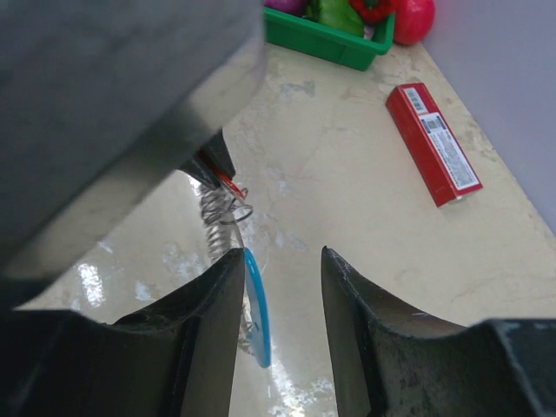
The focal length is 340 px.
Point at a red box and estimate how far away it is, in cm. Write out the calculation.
Location: (450, 178)
Opposite edges: (403, 84), (460, 198)
Apparent size = sqrt((460 - 403)^2 + (198 - 84)^2) = 127 px
True size ≈ 18.8 cm
Depth = focal length * true size / apparent size = 340 * 18.8 / 127 = 50.3 cm
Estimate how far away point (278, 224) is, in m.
0.437
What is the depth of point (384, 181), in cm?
48.8
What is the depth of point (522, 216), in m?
0.511
